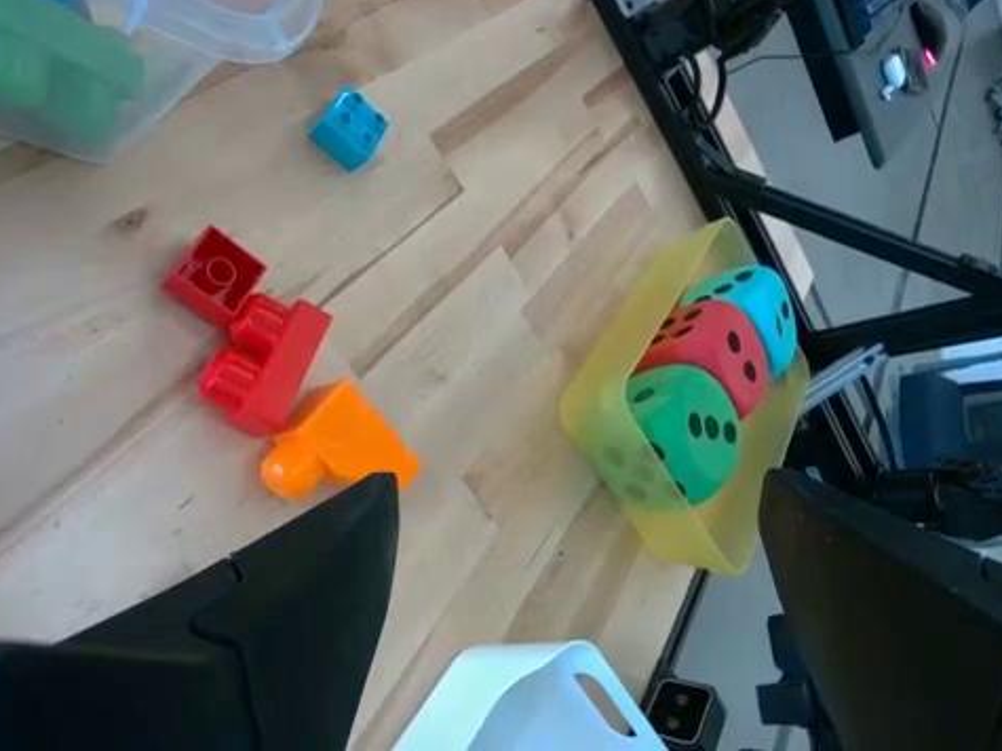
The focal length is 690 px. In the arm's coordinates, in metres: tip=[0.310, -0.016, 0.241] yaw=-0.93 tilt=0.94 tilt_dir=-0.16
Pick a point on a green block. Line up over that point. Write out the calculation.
Green block: pixel (680, 403)
Going straight down, the gripper lands at: (126, 530)
Error right in the picture ≈ 0.312 m
Error up in the picture ≈ 0.090 m
Picture right, in the arm's axes = (cos(yaw), sin(yaw)) = (cos(-0.93), sin(-0.93)) = (0.598, -0.802)
Picture up, in the arm's axes = (-sin(yaw), cos(yaw)) = (0.802, 0.598)
Move = error right · picture right + error up · picture up = 0.312 · (0.598, -0.802) + 0.090 · (0.802, 0.598) = (0.259, -0.196) m
Target = tip + move = (0.310, -0.016) + (0.259, -0.196) = (0.569, -0.212) m
Distance to move = √(0.259² + (-0.196)²) = 0.325 m
Already lined up (within 0.02 m)? 0.325 ≥ 0.02, so no
